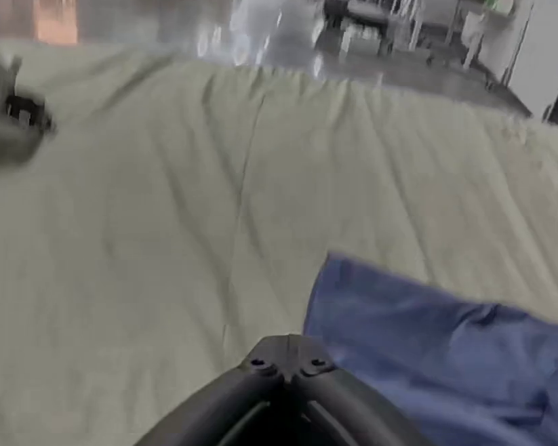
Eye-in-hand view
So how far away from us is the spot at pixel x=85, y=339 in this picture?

10.9 inches, roughly.

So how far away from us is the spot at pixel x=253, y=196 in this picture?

18.0 inches, roughly.

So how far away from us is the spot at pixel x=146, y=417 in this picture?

9.5 inches, roughly.

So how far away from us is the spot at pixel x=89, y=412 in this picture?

9.2 inches, roughly.

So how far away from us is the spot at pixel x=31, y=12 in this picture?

124.7 inches, roughly.

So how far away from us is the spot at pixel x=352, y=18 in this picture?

134.8 inches, roughly.

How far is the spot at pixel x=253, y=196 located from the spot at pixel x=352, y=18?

About 144.0 inches, straight-line.

